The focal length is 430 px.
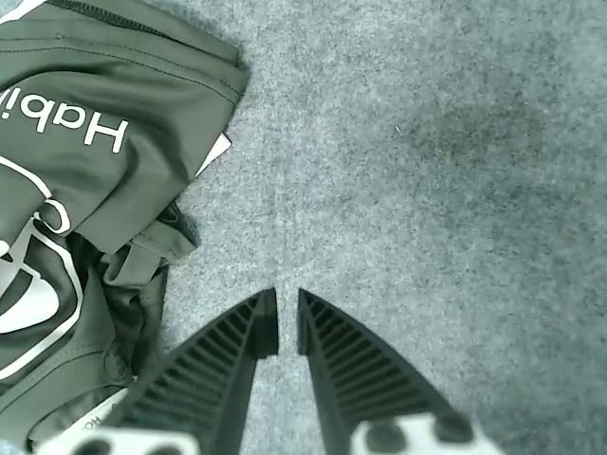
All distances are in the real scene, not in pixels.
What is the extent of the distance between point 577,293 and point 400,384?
19.4 centimetres

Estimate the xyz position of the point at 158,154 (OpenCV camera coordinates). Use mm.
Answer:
(-77, -40, 231)

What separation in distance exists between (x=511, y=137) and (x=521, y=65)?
0.126 ft

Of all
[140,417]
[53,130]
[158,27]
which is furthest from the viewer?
[158,27]

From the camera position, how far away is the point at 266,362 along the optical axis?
0.258 m

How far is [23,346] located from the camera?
0.233 meters

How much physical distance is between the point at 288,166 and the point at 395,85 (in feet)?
0.245

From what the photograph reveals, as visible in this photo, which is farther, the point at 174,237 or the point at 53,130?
the point at 174,237

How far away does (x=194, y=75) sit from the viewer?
0.762 ft

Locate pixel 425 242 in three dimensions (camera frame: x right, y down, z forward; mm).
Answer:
(70, 8, 242)

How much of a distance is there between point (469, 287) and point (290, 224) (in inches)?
4.22

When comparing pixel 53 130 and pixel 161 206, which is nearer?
pixel 53 130

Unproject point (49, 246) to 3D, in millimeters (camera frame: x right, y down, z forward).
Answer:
(-136, 10, 233)

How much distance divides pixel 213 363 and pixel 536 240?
0.204 metres

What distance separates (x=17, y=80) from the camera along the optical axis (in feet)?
0.738

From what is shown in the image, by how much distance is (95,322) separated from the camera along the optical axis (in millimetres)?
230

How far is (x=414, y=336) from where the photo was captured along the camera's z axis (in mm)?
245

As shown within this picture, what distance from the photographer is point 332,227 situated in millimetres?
248

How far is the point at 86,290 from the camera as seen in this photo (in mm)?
241

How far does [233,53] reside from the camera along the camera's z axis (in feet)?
0.789

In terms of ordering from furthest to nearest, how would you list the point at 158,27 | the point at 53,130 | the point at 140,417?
the point at 158,27 > the point at 53,130 > the point at 140,417

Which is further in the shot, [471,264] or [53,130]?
[471,264]

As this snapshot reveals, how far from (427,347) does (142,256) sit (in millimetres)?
169
